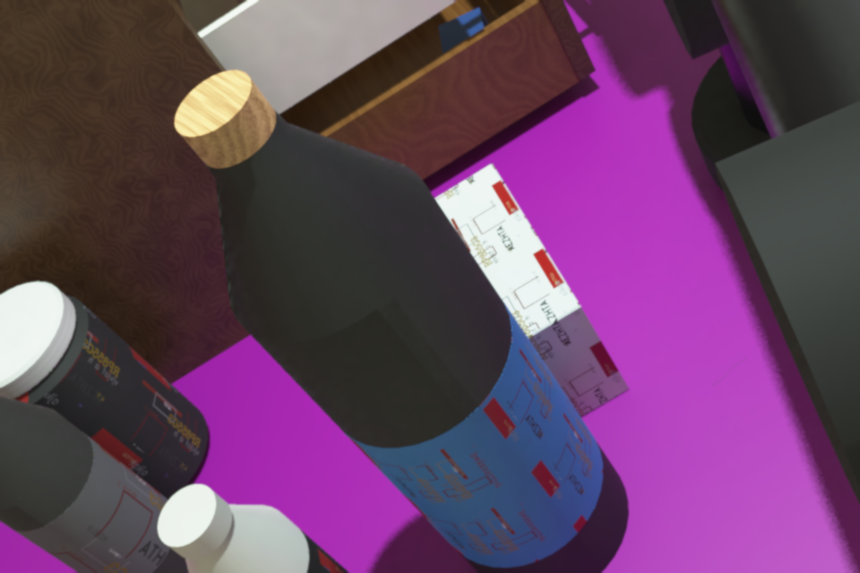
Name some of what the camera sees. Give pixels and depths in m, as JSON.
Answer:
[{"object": "bottle", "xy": [401, 338], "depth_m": 0.428}]

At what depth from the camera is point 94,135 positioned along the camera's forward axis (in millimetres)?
662

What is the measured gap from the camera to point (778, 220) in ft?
0.916

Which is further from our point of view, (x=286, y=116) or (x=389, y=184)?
(x=286, y=116)

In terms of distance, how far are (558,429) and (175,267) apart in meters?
0.318

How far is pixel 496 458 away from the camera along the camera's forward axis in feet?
1.606

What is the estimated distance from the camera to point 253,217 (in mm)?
403

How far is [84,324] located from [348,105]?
29.4 centimetres

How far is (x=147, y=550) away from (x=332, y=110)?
1.218 feet

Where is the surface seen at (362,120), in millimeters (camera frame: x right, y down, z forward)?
(-43, -105, 742)

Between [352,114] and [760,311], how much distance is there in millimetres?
282

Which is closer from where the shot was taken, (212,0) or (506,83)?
(506,83)

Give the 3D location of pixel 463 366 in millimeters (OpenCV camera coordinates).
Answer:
(13, 31, 453)

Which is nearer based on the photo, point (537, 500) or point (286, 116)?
point (537, 500)

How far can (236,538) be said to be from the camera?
0.519 metres

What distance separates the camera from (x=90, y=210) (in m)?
0.692

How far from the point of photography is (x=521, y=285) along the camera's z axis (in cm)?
60.3

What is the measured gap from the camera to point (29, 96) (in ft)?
2.081
